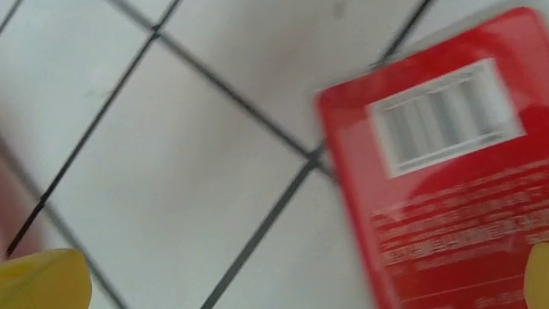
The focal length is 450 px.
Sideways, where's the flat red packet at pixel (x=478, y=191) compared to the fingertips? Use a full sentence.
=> Seen from the wrist camera, the flat red packet at pixel (x=478, y=191) is offset from the fingertips by 5.4cm right.
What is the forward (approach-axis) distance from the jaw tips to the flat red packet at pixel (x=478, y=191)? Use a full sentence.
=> The forward distance from the fingertips along the approach axis to the flat red packet at pixel (x=478, y=191) is 4.3cm.
